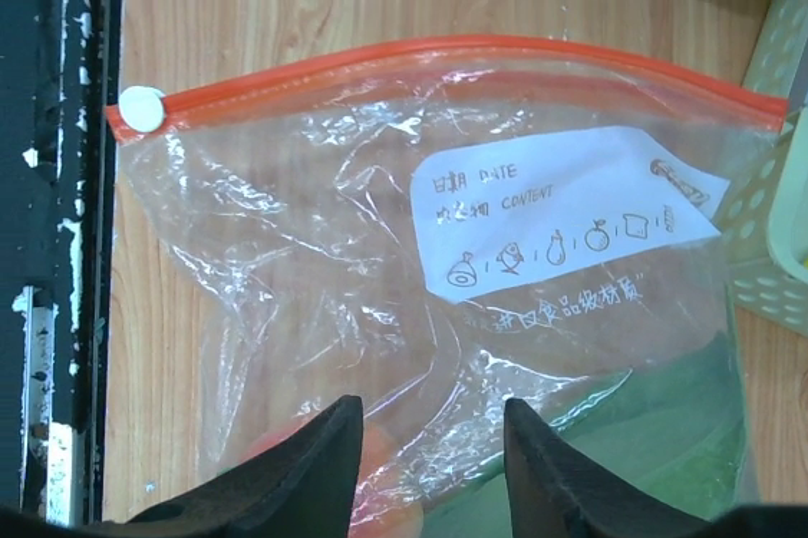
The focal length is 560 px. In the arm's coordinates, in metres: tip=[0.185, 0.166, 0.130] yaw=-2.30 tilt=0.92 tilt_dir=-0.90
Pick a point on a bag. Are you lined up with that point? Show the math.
Bag: at (431, 256)
Where the gripper would land, going straight down: (405, 396)
Gap right in the image: about 0.007 m
Gap up in the image: about 0.048 m
Image right, in the arm's axes = (cos(yaw), sin(yaw)) = (cos(-2.30), sin(-2.30)) = (-0.666, -0.746)
Image up, in the arm's axes = (-sin(yaw), cos(yaw)) = (0.746, -0.666)
Move = gap right * image right + gap up * image up = 0.007 * (-0.666, -0.746) + 0.048 * (0.746, -0.666) = (0.031, -0.037) m
Target = tip + move = (0.185, 0.166) + (0.031, -0.037) = (0.216, 0.129) m
Distance to move = sqrt(0.031^2 + (-0.037)^2) = 0.048 m
Lined up (within 0.02 m)? 0.048 >= 0.02, so no
